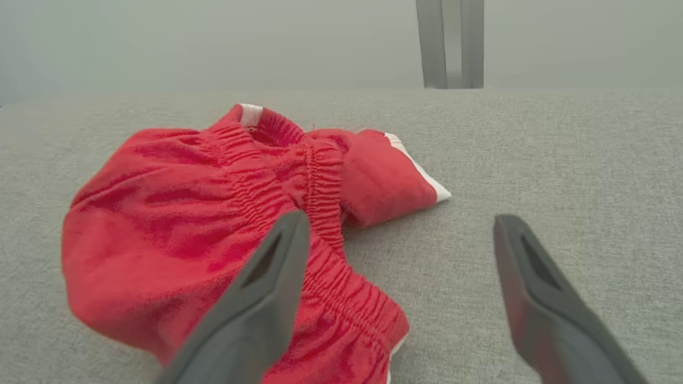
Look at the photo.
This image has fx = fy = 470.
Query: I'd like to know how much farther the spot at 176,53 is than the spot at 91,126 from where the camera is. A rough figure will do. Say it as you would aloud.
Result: Thirty-eight centimetres.
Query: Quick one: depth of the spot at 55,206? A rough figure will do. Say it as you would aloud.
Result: Thirty-four centimetres.
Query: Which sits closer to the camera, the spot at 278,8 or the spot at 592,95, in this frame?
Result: The spot at 592,95.
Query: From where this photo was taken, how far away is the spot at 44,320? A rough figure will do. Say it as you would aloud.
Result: Twenty-five centimetres.
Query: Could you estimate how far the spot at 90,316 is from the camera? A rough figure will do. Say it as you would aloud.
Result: Sixteen centimetres.
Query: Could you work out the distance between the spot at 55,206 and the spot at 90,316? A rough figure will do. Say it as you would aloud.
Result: Twenty-two centimetres.
